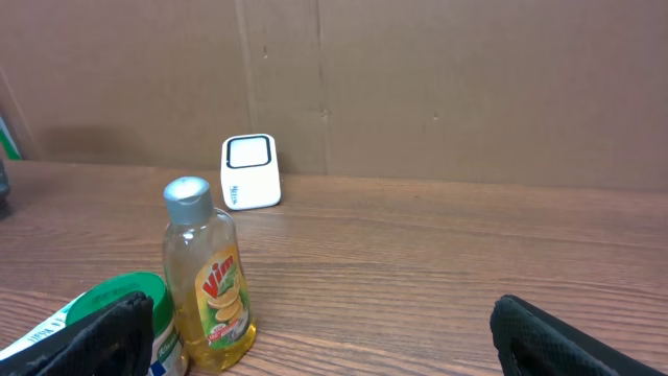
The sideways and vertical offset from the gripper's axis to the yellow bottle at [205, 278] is 9.3 centimetres left and 9.3 centimetres down.
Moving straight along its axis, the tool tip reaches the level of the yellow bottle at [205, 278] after 12.5 centimetres.
